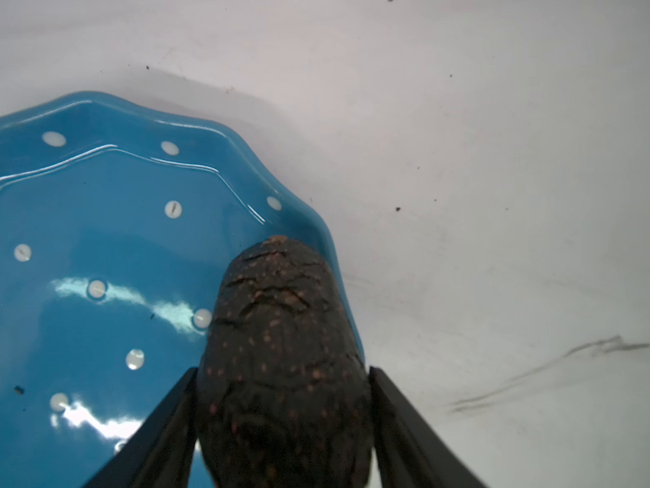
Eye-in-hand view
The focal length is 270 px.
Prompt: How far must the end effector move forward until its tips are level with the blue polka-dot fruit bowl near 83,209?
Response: 1.5in.

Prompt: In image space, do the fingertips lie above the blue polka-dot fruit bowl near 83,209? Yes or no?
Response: No.

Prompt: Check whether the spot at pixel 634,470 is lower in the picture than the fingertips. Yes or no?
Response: Yes.

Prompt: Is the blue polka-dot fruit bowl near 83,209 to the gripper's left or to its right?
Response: Left.

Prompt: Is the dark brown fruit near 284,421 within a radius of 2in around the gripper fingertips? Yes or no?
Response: Yes.

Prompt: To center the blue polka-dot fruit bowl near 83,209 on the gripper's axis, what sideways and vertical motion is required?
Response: Left: 3.2in, then up: 1.9in.

